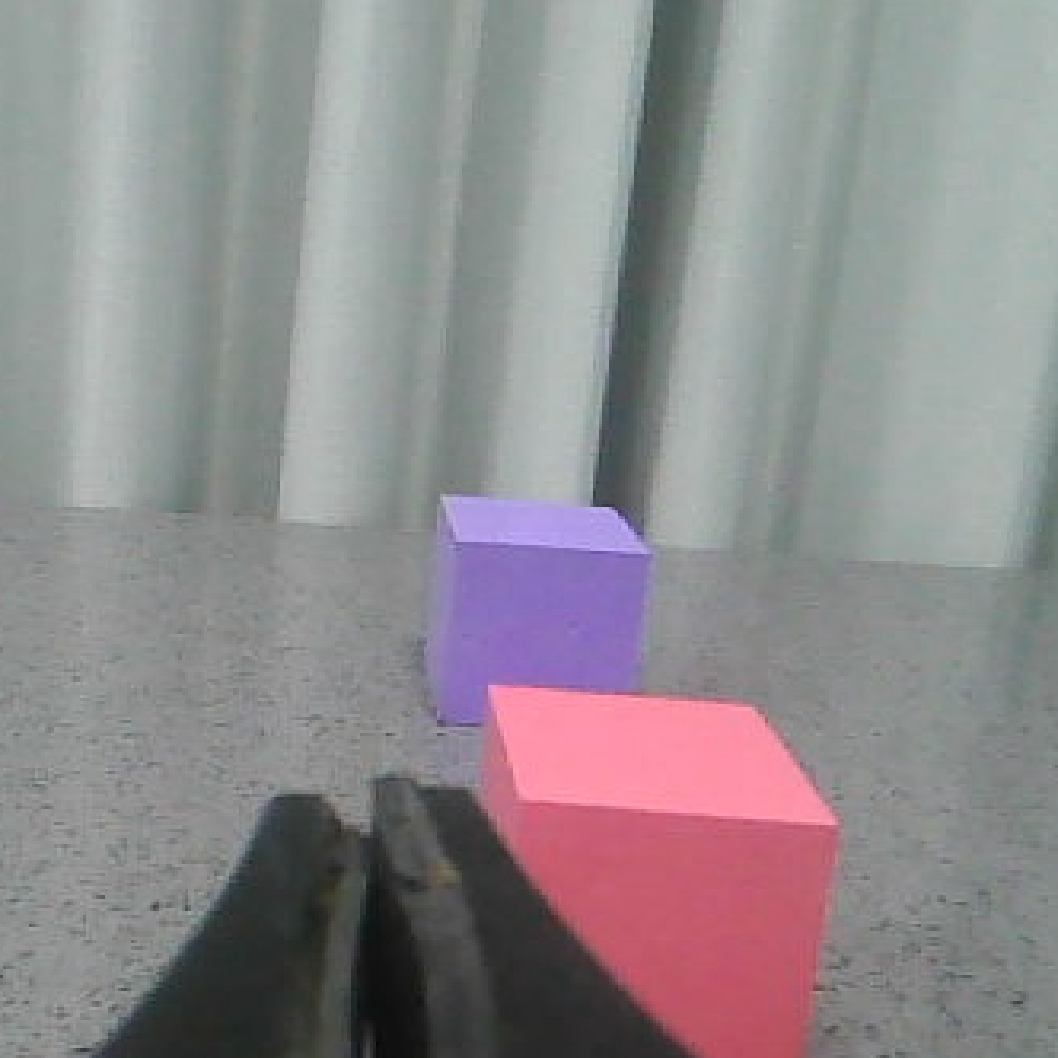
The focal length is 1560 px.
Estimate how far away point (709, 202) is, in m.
0.71
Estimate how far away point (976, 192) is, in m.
0.72
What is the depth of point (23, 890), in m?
0.36
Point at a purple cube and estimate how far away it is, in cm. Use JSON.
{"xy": [540, 584], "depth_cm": 47.7}
